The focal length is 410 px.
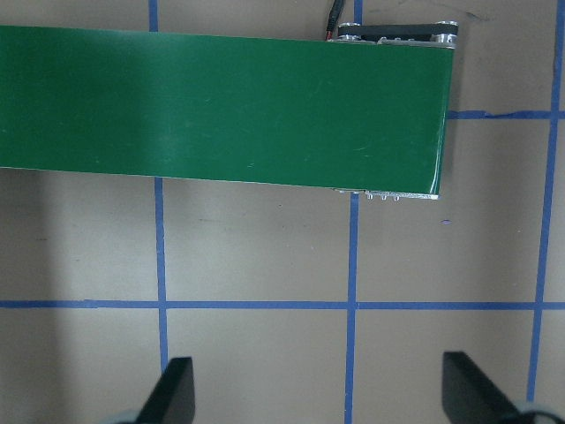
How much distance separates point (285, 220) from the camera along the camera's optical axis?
0.515m

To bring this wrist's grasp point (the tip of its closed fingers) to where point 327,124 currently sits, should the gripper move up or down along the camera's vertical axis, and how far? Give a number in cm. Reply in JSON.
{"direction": "up", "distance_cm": 14.9}

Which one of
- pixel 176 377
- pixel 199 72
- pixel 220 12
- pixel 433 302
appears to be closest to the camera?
pixel 176 377

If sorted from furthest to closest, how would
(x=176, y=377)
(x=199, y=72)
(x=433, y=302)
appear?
1. (x=433, y=302)
2. (x=199, y=72)
3. (x=176, y=377)

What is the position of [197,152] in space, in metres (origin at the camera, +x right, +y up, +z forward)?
(-0.097, 0.061, 0.437)

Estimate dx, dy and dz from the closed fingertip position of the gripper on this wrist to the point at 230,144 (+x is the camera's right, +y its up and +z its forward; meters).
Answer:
(-0.072, 0.129, 0.276)

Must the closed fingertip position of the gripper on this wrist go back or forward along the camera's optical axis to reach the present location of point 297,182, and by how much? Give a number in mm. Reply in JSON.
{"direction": "forward", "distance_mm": 278}

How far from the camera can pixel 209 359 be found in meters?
0.540

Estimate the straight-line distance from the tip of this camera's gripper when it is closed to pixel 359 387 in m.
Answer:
0.431

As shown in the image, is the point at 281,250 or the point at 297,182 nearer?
the point at 297,182

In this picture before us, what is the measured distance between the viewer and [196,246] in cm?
52.1

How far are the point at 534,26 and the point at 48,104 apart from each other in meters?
0.561

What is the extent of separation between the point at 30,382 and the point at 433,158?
1.936ft

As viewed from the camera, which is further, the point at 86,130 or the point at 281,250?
the point at 281,250

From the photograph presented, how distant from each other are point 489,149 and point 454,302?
0.198m

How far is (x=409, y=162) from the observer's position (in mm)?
435

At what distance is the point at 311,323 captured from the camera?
1.746ft

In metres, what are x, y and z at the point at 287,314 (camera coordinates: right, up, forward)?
(-0.001, -0.137, 0.531)

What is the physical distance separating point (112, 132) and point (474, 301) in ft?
1.581

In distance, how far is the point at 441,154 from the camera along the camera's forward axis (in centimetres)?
43.5

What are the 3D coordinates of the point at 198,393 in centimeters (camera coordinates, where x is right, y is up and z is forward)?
(-12.0, -24.7, 54.7)

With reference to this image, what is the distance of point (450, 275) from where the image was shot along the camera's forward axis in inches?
20.54

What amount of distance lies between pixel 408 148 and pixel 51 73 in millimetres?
386

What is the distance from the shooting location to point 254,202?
0.512 meters

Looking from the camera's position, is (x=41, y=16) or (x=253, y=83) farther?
(x=41, y=16)

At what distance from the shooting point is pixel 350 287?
1.723 feet

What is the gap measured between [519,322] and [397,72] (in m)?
0.360
